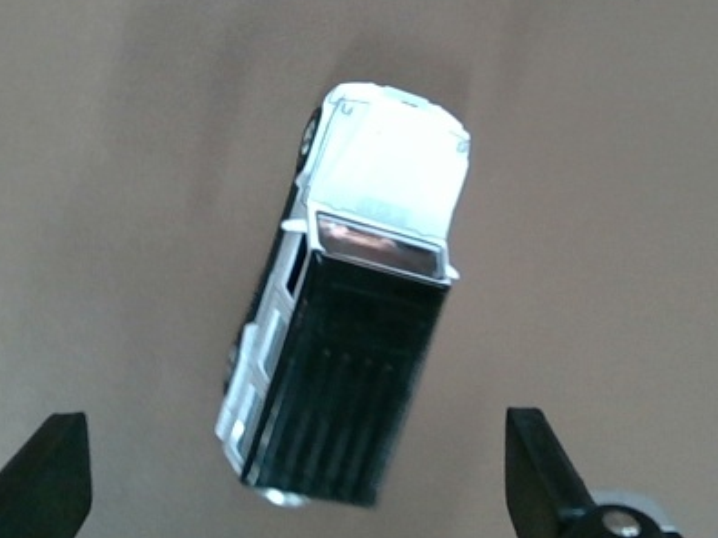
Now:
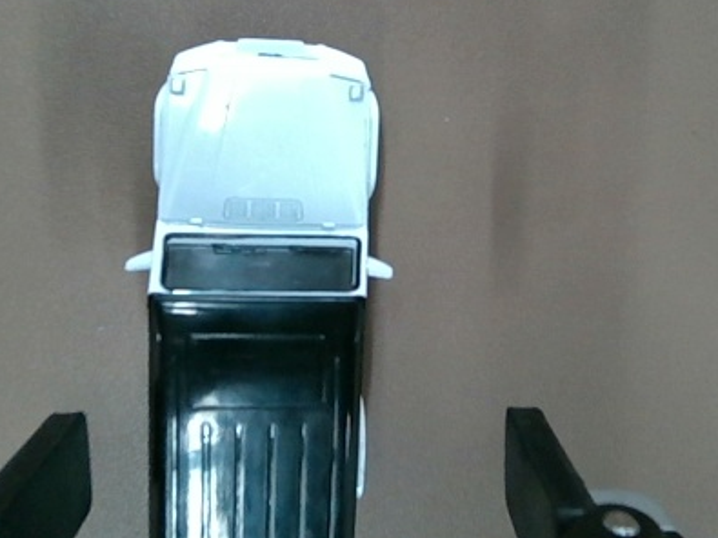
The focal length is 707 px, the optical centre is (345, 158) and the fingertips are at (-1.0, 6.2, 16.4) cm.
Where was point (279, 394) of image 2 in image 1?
[379, 339]
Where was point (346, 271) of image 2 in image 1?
[433, 266]
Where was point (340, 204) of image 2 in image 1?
[433, 220]
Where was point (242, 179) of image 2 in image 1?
[375, 186]
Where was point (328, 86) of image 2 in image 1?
[445, 137]
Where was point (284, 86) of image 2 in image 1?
[416, 129]
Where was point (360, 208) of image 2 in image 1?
[445, 226]
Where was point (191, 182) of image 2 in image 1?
[342, 179]
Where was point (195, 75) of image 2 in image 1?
[360, 104]
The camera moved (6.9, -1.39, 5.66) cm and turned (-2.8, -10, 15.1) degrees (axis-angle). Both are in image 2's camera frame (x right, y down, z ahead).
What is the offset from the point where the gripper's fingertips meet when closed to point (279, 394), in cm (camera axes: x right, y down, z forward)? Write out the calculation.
In image 1: (379, 339)
Lens distortion: small
Corrected for the turn = (379, 339) rotated by (2.8, 10, -15.1) degrees = (545, 276)
Disparity in x = 545 - 279 = 266 px
Pixels from centre = 545 - 345 = 200 px
Depth = (focal length * move right - pixels from centre * move ahead) / disparity = (707 * 6.9 - 200 * 5.66) / 266 = (4878.3 - 1132) / 266 = 3746.3 / 266 = 14.1 cm
Right of the camera = (x - centre x) * depth / focal length = (279 - 345) * 14.1 / 707 = -1.3 cm
Down from the camera = (y - centre y) * depth / focal length = (394 - 158) * 14.1 / 707 = 4.7 cm
Offset = (right, down, depth) - fingertips = (-1.3, 4.7, 14.1) - (-1.0, 6.2, 16.4) = (-0.3, -1.5, -2.3) cm
If I closed now, would that point be between the fingertips? maybe
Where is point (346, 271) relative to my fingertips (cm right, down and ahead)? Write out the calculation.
In image 1: (433, 266)
Lens distortion: small
Corrected for the turn = (433, 266) rotated by (2.8, 10, -15.1) degrees = (582, 191)
Disparity in x = 582 - 346 = 236 px
Pixels from centre = 582 - 345 = 237 px
Depth = (focal length * move right - pixels from centre * move ahead) / disparity = (707 * 6.9 - 237 * 5.66) / 236 = (4878.3 - 1341.42) / 236 = 3536.88 / 236 = 15.0 cm
Right of the camera = (x - centre x) * depth / focal length = (346 - 345) * 15.0 / 707 = 0.0 cm
Down from the camera = (y - centre y) * depth / focal length = (271 - 158) * 15.0 / 707 = 2.4 cm
Offset = (right, down, depth) - fingertips = (0.0, 2.4, 15.0) - (-1.0, 6.2, 16.4) = (1.0, -3.8, -1.4) cm
If I closed now, would that point be between the fingertips? no
